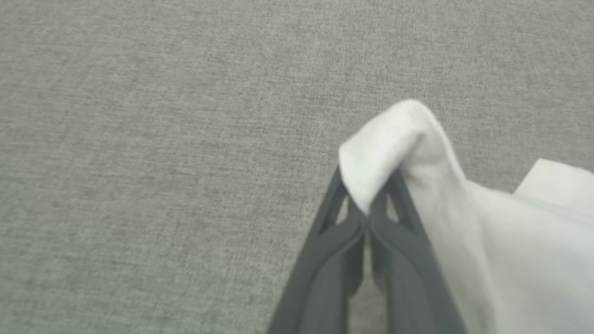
Prompt: Depth of pixel (247, 25) from the viewer?
Response: 20.6 cm

Prompt: What's the depth of pixel (222, 39) in this frame?
Response: 20.0 cm

Prompt: From this vantage point, how far off is pixel (583, 47)?
Response: 18.0 cm

Prompt: Can you tell how far pixel (504, 156) is from the camera?
Response: 14.7 cm

